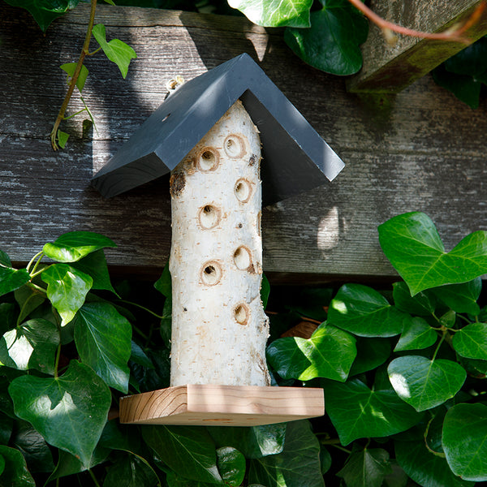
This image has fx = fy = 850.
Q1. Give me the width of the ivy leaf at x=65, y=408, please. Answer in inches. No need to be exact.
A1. About 3in across.

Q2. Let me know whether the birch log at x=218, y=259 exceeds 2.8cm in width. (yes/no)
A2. yes

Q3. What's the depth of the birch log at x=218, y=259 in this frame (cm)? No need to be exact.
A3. Close to 61cm.

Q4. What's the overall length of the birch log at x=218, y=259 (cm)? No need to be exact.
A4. Roughly 20cm at its longest.

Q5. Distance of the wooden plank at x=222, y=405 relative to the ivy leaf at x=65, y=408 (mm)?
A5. Close to 118mm.

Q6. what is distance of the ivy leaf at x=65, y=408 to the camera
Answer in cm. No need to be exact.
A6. 59cm, roughly.

